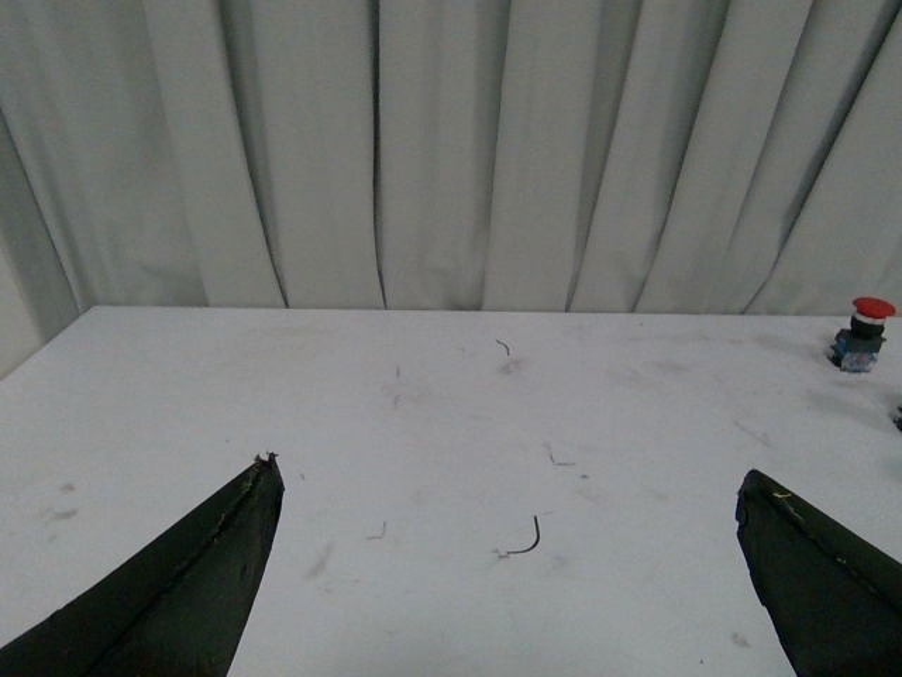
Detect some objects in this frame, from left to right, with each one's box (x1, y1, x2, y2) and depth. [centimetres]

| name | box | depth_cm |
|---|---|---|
| gray curtain | [0, 0, 902, 372] | 57.9 |
| red emergency stop button | [853, 298, 896, 320] | 57.8 |

